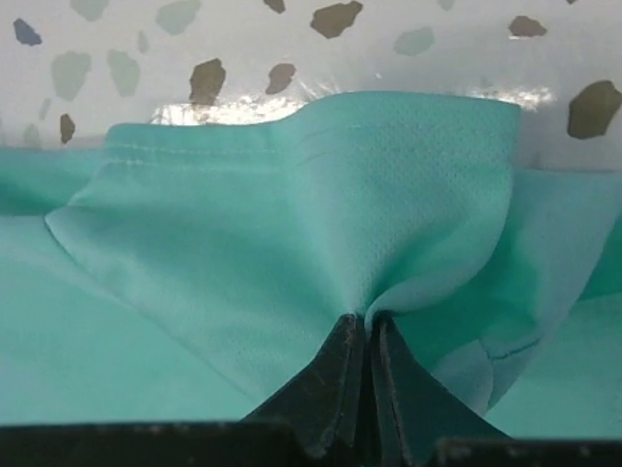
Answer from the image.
- closer one? the surface at x=85, y=147 / the surface at x=555, y=64
= surface at x=555, y=64
- How far into the scene is the surface at x=438, y=176, counting from the camera? (Unit: mm) Leave out the unit.
= 146
- How far into the scene is the surface at x=389, y=185, counting from the camera? (Unit: mm) Leave out the unit.
= 147
- Tell me the distance from the camera to the surface at x=275, y=97. (Unit: mm) Leave out the unit.
= 214
